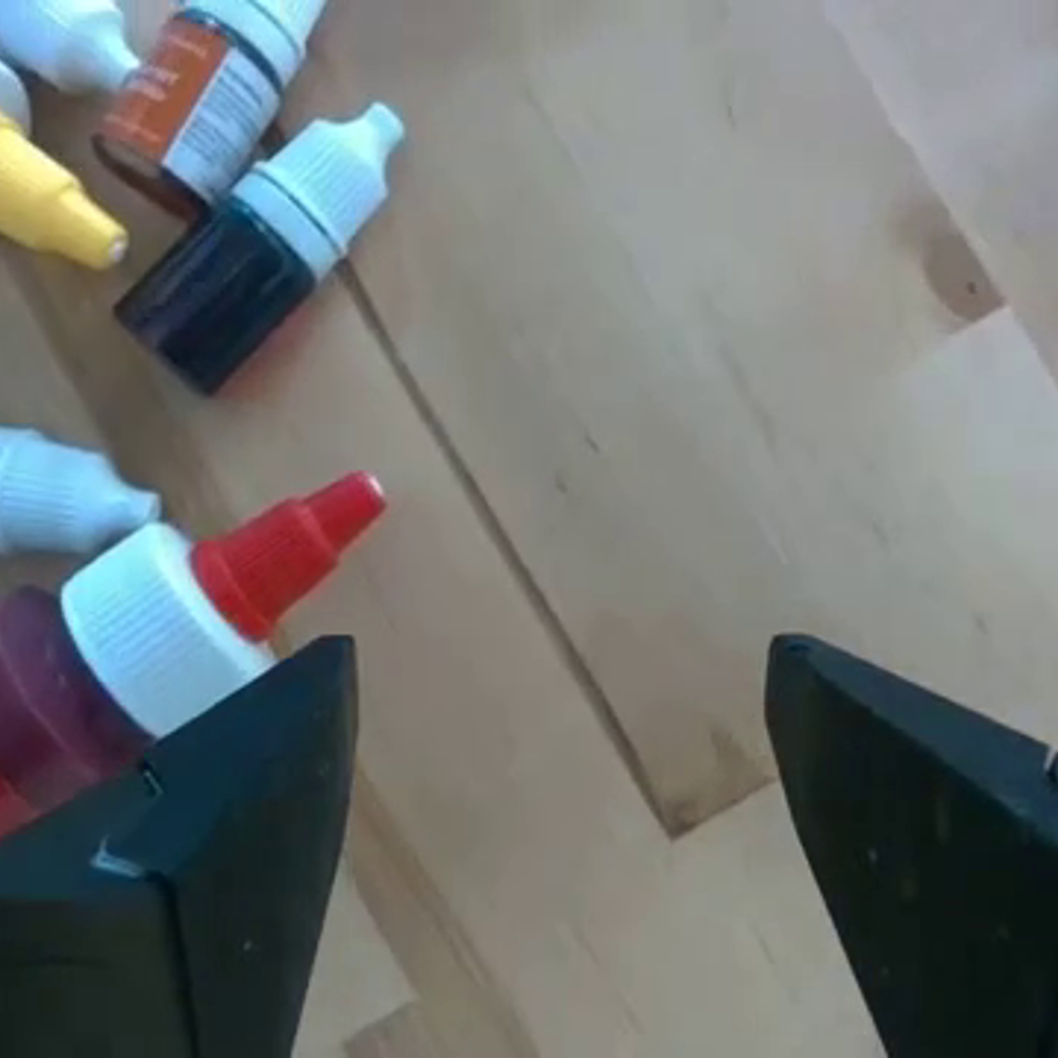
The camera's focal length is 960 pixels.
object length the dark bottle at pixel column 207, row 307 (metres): 0.048
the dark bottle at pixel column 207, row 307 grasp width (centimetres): 1.6
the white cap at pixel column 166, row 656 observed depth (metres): 0.116
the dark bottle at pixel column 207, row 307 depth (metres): 0.131
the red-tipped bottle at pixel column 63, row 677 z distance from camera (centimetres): 11.2
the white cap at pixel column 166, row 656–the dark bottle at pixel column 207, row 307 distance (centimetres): 4.8
